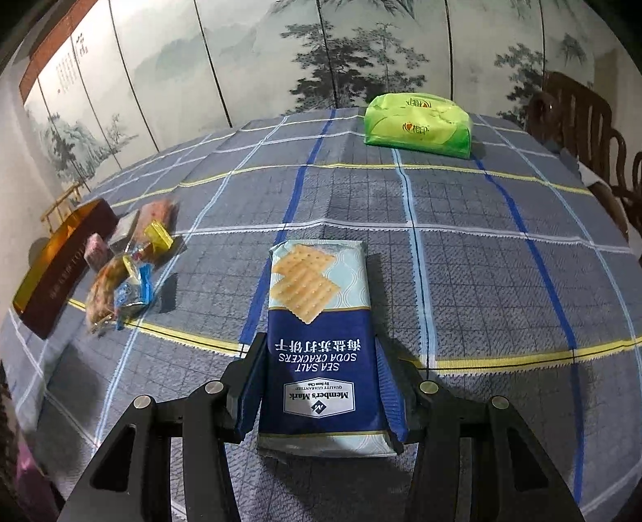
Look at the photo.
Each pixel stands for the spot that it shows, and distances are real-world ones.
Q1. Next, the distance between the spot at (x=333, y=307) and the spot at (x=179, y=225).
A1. 21.3 cm

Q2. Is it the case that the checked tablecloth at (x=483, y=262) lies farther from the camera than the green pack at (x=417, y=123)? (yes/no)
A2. no

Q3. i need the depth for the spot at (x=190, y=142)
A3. 53.0 cm

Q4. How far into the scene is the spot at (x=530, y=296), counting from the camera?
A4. 12.4 cm

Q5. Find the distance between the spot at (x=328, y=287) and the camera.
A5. 12.7 cm

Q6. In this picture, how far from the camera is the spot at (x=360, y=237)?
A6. 18.5 cm

